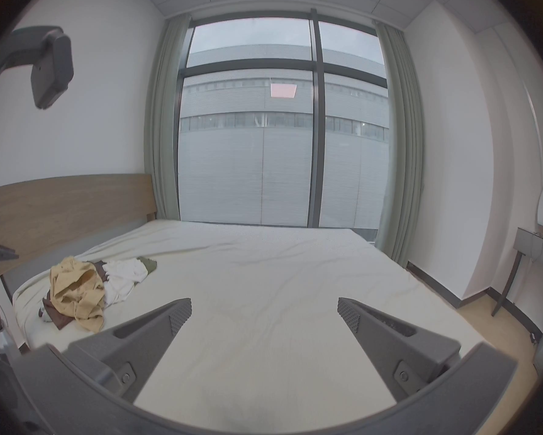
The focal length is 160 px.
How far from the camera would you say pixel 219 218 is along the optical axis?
1543mm

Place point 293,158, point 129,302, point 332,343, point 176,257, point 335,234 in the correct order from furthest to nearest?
point 293,158, point 335,234, point 176,257, point 129,302, point 332,343

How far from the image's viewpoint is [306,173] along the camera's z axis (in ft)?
4.869

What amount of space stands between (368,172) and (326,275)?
1195 mm

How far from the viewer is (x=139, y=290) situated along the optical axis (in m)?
0.451

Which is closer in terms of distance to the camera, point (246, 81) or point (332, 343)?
point (332, 343)

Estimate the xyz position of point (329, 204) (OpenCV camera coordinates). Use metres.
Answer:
(0.543, -0.125, 1.438)

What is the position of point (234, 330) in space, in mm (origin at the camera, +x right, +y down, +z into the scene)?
(-102, 313, 373)

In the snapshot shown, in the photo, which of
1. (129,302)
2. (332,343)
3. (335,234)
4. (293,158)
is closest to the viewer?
(332,343)

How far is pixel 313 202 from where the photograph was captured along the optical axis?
1.452 m

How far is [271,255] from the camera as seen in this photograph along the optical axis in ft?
2.755

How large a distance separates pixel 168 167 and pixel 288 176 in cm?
115.4

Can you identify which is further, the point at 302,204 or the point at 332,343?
the point at 302,204

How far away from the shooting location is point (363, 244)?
3.394 feet

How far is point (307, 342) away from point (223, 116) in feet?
5.775

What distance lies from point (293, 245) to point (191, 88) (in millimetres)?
1858

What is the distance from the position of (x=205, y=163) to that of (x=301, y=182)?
3.149 feet

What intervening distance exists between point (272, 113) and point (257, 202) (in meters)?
0.888

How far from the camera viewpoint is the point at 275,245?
0.974 meters

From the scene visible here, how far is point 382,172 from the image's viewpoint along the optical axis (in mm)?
1348

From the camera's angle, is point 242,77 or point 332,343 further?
point 242,77

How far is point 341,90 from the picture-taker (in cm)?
122.2

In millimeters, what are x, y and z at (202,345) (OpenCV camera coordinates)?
(-175, 327, 312)
